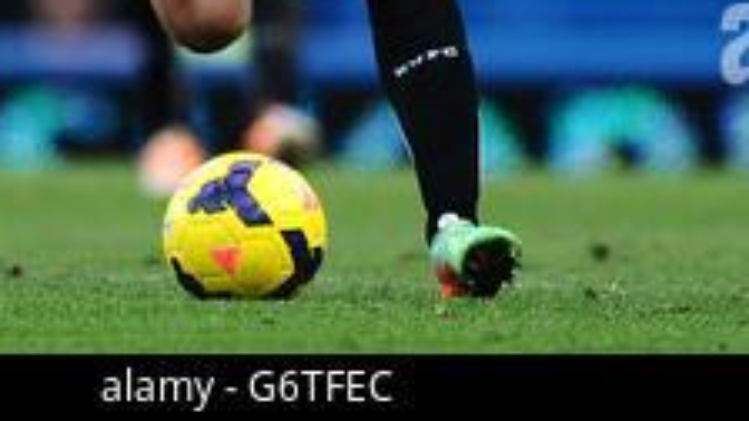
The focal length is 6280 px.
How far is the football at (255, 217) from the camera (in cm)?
1248.4
